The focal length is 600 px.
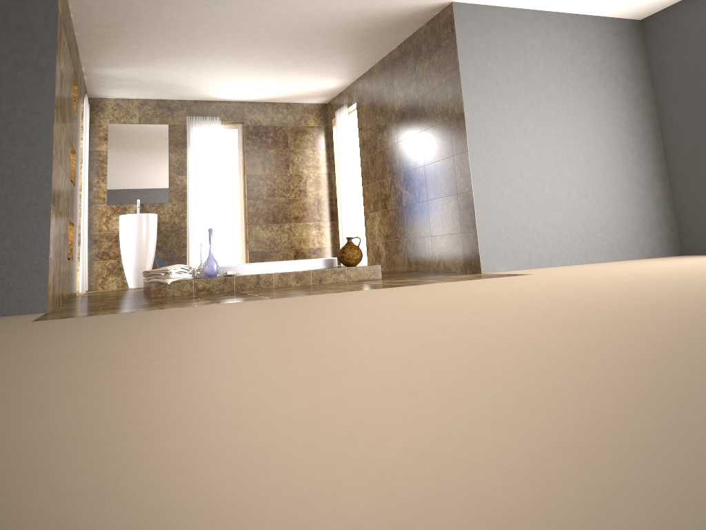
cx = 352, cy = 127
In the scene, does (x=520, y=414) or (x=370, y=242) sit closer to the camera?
(x=520, y=414)

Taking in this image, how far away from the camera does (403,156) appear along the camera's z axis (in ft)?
21.6

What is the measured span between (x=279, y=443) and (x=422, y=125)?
5.41m

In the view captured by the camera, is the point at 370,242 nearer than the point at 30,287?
No

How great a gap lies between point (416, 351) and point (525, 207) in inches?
164

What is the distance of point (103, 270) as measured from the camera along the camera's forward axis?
7.55 m

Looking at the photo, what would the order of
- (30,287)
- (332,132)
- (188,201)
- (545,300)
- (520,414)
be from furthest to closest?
1. (332,132)
2. (188,201)
3. (30,287)
4. (545,300)
5. (520,414)

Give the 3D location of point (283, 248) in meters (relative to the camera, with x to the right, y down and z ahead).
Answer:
(-0.98, 1.70, 8.40)

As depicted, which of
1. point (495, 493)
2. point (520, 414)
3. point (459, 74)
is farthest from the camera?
point (459, 74)

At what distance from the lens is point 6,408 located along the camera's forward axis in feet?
3.85

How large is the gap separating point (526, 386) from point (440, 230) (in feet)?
15.7

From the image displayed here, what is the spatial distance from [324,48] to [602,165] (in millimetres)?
3145

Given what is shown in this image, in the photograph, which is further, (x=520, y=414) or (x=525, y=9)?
(x=525, y=9)

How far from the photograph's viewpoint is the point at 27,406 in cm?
118

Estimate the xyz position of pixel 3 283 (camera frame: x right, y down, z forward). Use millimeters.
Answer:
(-2272, 1010, 3876)

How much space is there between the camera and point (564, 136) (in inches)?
226

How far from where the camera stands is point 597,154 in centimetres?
584

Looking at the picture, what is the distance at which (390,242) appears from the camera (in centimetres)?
688

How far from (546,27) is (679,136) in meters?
1.73

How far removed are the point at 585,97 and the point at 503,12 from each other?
3.89ft

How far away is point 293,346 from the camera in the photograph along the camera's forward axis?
67.5 inches

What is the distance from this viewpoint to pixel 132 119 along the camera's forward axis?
8.06 metres

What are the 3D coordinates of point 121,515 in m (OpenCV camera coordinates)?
(-0.24, 0.41, 0.63)
